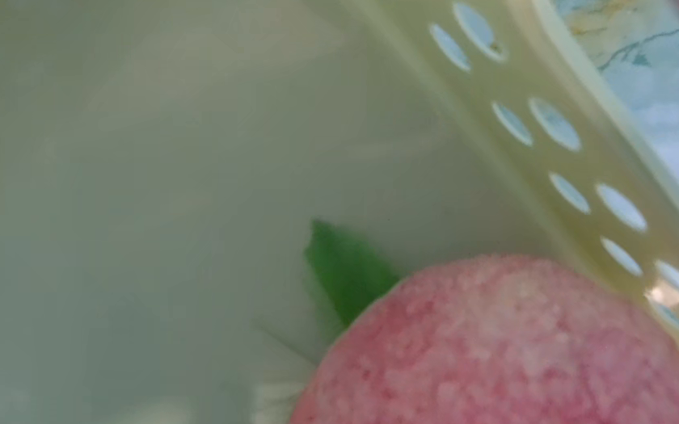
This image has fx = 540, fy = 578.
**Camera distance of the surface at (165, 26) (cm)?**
9.9 centimetres

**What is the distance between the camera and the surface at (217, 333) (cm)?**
10.7 centimetres

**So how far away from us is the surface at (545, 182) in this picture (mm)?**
90 millimetres

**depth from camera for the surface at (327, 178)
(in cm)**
10.3 centimetres

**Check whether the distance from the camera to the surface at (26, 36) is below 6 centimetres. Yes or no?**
no

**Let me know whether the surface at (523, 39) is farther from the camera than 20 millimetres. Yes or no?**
yes

